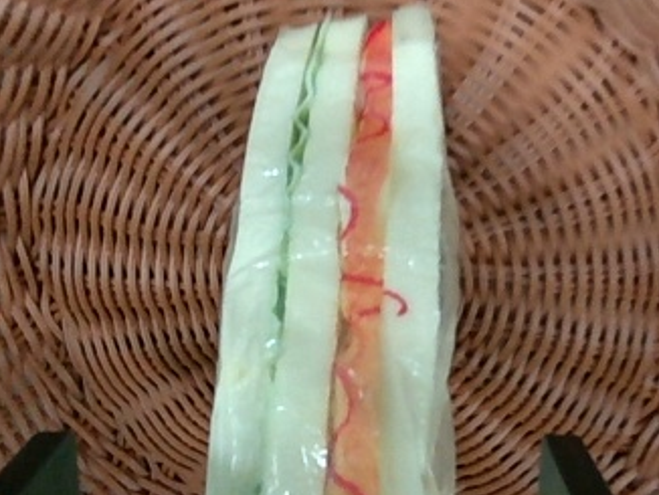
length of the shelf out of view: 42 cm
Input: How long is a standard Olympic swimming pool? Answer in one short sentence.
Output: A standard Olympic swimming pool is 50 metres long.
Input: Judging from the image, how far is the sandwich near x=334, y=346 from the point at x=87, y=394? A rough figure will do.
Output: The sandwich near x=334, y=346 and the point at x=87, y=394 are 150mm apart.
Input: For this photo, is the point at x=645, y=477 or the sandwich near x=334, y=346 closer to the camera?
Output: Out of the point at x=645, y=477 and the sandwich near x=334, y=346, closest to the camera is the sandwich near x=334, y=346.
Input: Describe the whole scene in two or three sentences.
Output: A wrapped item with pale layers, a thin green filling and an orange-red filling sits in a brown woven basket. Thin reddish strands poke out along the orange layer, and the clear wrapping shines in places. Dark gripper tips are visible at the lower left and lower right edges.
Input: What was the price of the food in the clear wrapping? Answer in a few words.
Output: Can't tell from the photo.
Input: Relative to the camera, is the point at x=401, y=83 farther off than the point at x=338, y=338? (Y/N)
Output: Y
Input: So how far away from us is the point at x=573, y=293 in this picture? A rough figure will do.
Output: In camera coordinates, the point at x=573, y=293 has a depth of 247mm.
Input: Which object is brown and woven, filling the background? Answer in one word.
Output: Basket
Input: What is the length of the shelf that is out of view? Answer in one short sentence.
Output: The shelf is 42 cm long.
